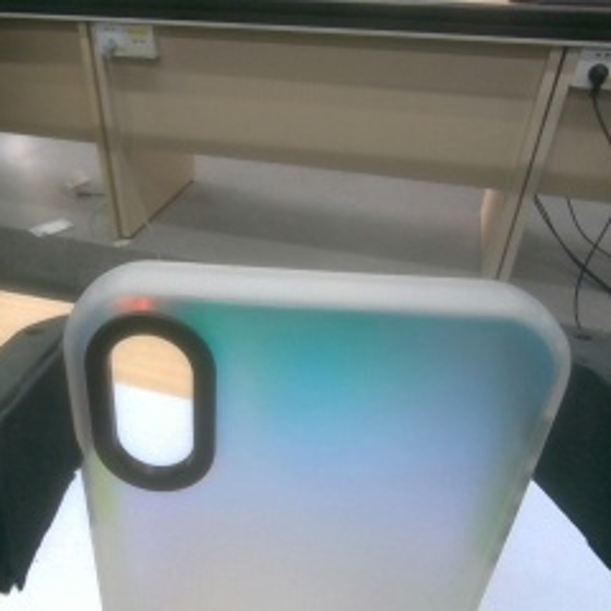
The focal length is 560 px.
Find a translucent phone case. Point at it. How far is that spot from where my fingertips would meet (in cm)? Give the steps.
Where the fingertips would meet: pixel (290, 338), depth ≈ 11.2 cm
Translucent phone case: pixel (380, 380), depth ≈ 7.6 cm
Ahead = object depth − fingertip depth = 7.6 − 11.2 = -3.6 cm
Right of the fingertips ≈ 0.9 cm
Down from the fingertips ≈ 0.4 cm
Straight-line distance = √(ahead² + right² + down²) = √((-3.6)² + 0.9² + 0.4²) = 3.7 cm
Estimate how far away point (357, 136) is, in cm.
151.9
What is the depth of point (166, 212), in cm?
208.7
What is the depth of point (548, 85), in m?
1.283
